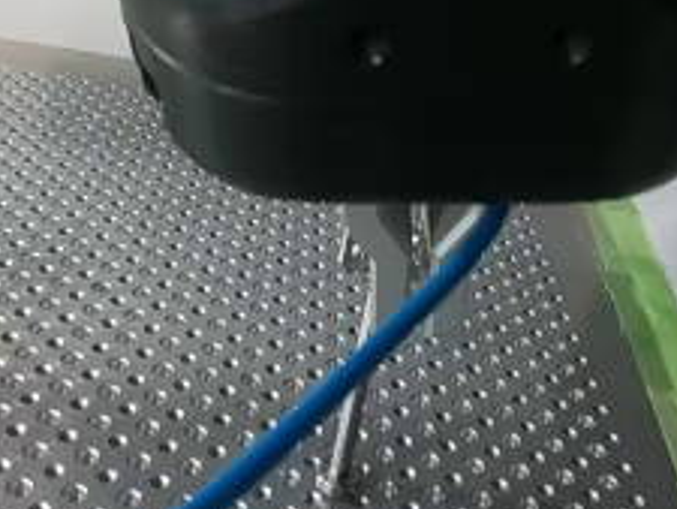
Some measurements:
pixel (x=416, y=362) distance from lens (centimeters)	45
direct distance pixel (x=573, y=405)–pixel (x=109, y=396) (centimeters)	22
depth difference (pixel (x=79, y=112) farther than pixel (x=296, y=245)) (centimeters)	11
